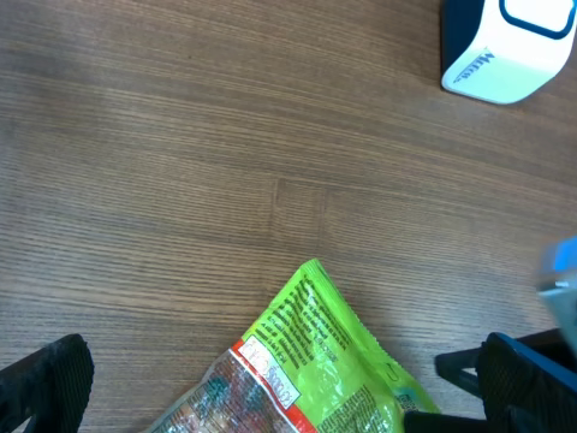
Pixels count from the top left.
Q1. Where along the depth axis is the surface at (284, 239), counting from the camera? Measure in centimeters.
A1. approx. 26.5 cm

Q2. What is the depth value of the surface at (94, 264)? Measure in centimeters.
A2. approx. 22.5 cm

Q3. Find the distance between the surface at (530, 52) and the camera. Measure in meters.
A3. approx. 0.295 m

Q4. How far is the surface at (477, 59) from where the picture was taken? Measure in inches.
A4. approx. 11.8 in

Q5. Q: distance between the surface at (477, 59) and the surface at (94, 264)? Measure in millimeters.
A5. approx. 308 mm

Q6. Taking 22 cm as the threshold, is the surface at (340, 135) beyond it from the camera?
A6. yep

